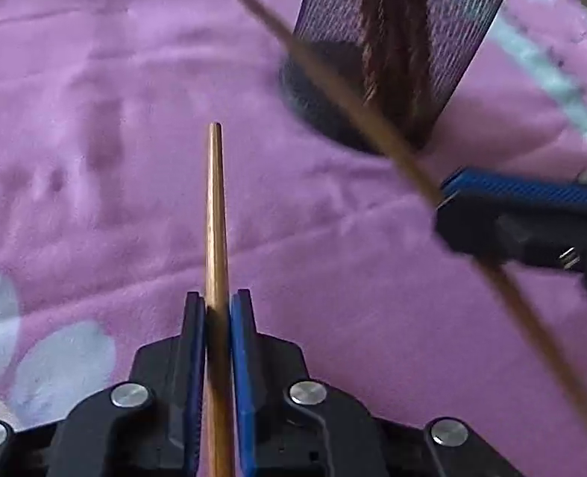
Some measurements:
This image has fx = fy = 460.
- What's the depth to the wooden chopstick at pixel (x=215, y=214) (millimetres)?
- roughly 138 millimetres
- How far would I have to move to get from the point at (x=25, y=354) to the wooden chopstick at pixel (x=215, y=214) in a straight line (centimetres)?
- roughly 7.3 centimetres
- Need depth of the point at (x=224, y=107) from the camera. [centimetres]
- roughly 19.0 centimetres
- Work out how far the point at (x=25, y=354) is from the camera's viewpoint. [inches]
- roughly 4.6 inches
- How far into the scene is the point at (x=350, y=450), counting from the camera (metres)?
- roughly 0.067 metres
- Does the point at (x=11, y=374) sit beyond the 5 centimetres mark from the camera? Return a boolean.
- true
